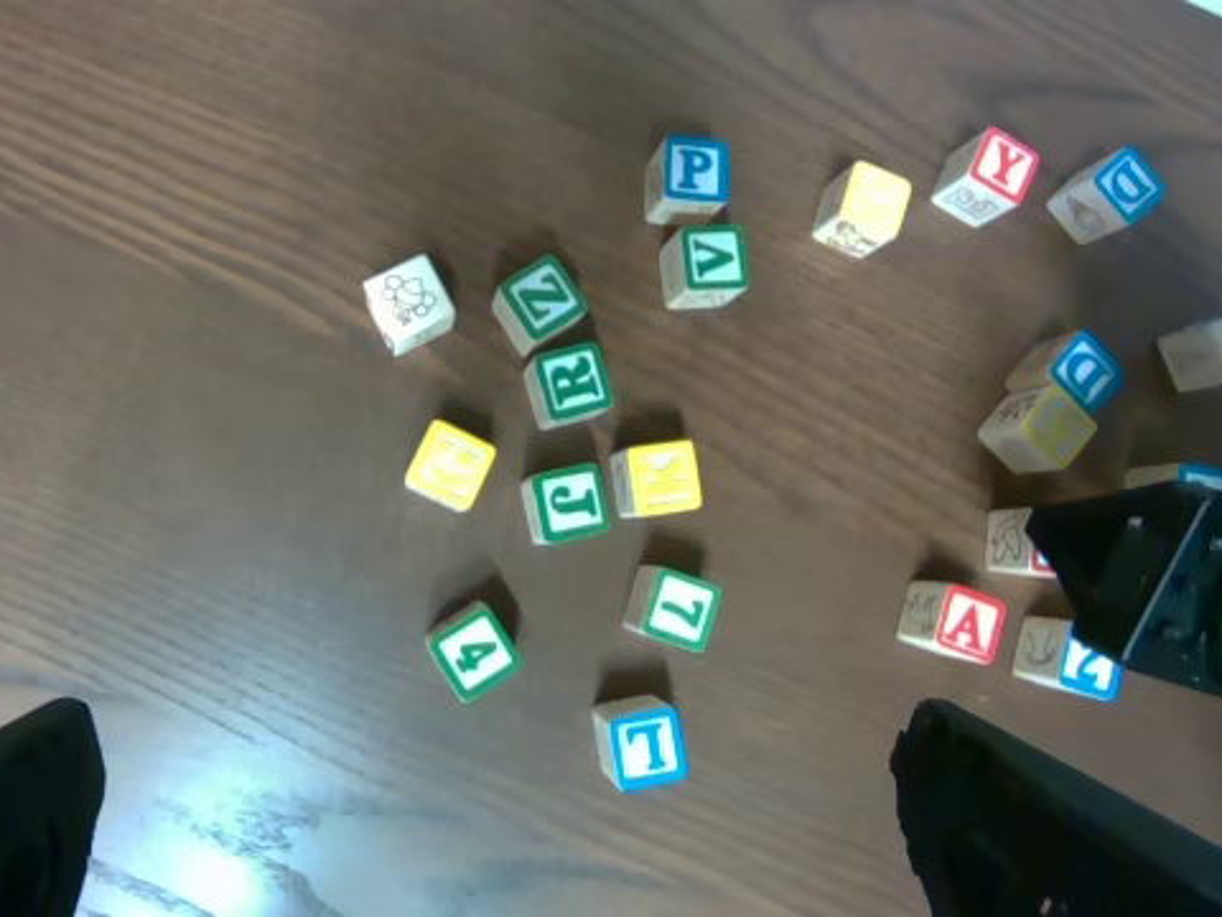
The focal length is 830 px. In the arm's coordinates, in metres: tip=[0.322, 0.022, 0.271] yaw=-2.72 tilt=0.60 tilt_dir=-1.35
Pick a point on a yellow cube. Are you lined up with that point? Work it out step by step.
Yellow cube: at (454, 457)
Where the gripper would land if it went straight down: (402, 612)
Offset right in the picture ≈ 0.020 m
Offset up in the picture ≈ 0.067 m
Picture right, in the arm's axes = (cos(yaw), sin(yaw)) = (cos(-2.72), sin(-2.72)) = (-0.912, -0.409)
Picture up, in the arm's axes = (-sin(yaw), cos(yaw)) = (0.409, -0.912)
Move = offset right × picture right + offset up × picture up = 0.020 × (-0.912, -0.409) + 0.067 × (0.409, -0.912) = (0.009, -0.069) m
Target = tip + move = (0.322, 0.022) + (0.009, -0.069) = (0.331, -0.047) m
Length of the move = √(0.009² + (-0.069)²) = 0.070 m
Lined up (within 0.02 m)? 0.070 ≥ 0.02, so no
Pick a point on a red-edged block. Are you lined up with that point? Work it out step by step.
Red-edged block: at (953, 620)
Where the gripper would land if it went straight down: (402, 612)
Offset right in the picture ≈ 0.244 m
Offset up in the picture ≈ -0.002 m
Picture right, in the arm's axes = (cos(yaw), sin(yaw)) = (cos(-2.72), sin(-2.72)) = (-0.912, -0.409)
Picture up, in the arm's axes = (-sin(yaw), cos(yaw)) = (0.409, -0.912)
Move = offset right × picture right + offset up × picture up = 0.244 × (-0.912, -0.409) + (-0.002) × (0.409, -0.912) = (-0.223, -0.098) m
Target = tip + move = (0.322, 0.022) + (-0.223, -0.098) = (0.099, -0.076) m
Length of the move = √((-0.223)² + (-0.098)²) = 0.244 m
Lined up (within 0.02 m)? 0.244 ≥ 0.02, so no
